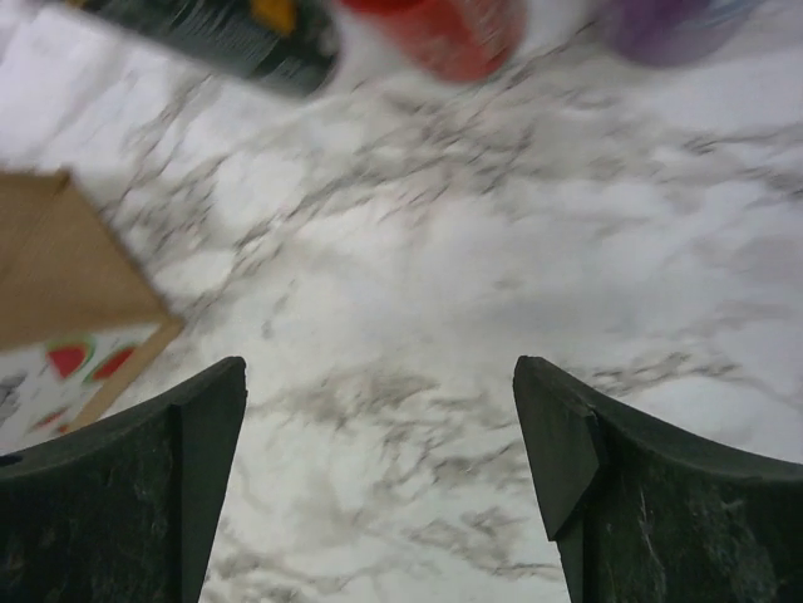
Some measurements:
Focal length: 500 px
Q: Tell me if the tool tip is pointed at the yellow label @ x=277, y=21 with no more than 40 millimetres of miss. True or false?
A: False
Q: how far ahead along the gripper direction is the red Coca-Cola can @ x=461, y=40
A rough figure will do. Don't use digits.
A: One hundred nine millimetres
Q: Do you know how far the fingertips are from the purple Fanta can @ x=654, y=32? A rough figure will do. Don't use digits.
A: One hundred eighty-four millimetres
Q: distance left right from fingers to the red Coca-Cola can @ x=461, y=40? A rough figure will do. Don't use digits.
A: Right: thirty millimetres
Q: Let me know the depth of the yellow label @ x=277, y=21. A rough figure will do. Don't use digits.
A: Two hundred two millimetres
